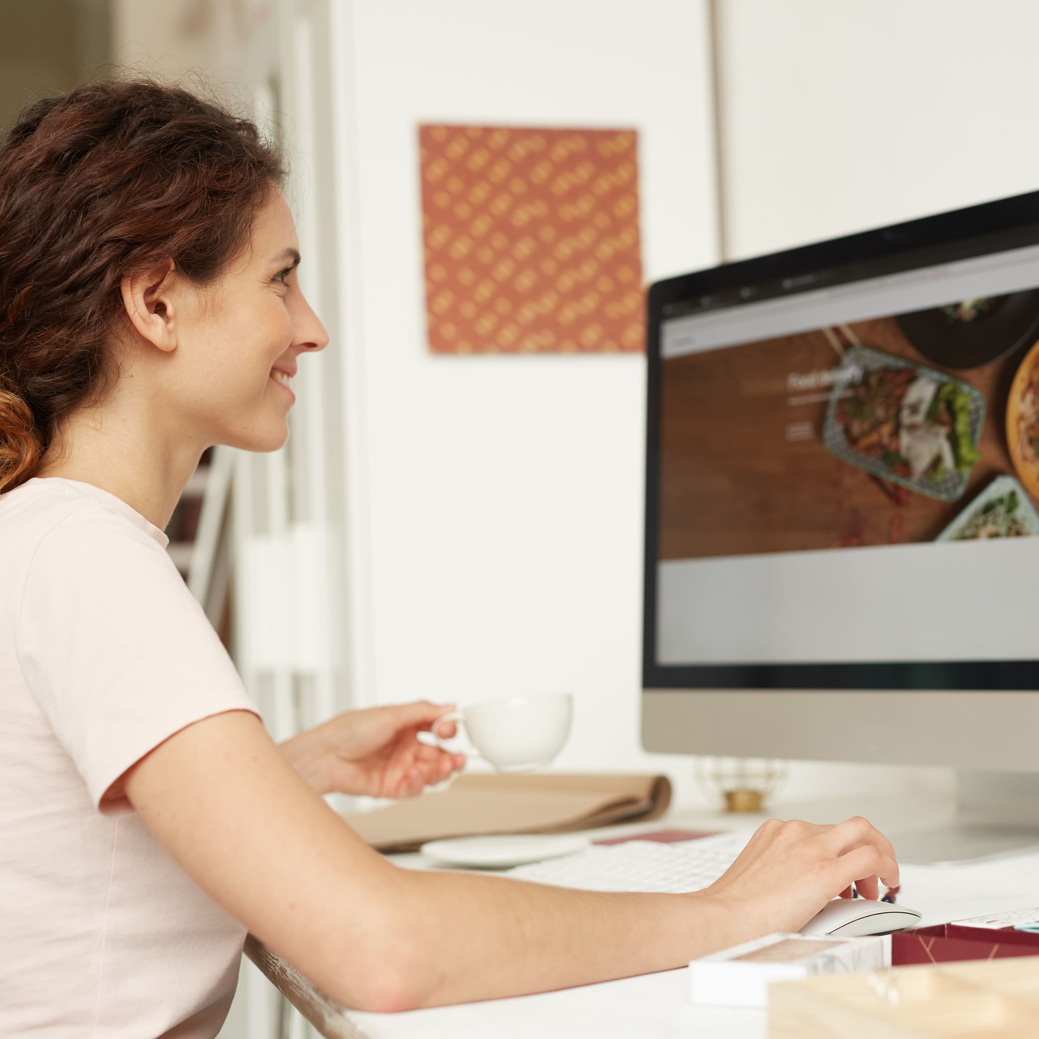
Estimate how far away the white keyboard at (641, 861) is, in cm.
106.5
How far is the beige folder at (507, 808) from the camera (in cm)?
139.4
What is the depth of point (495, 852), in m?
1.20
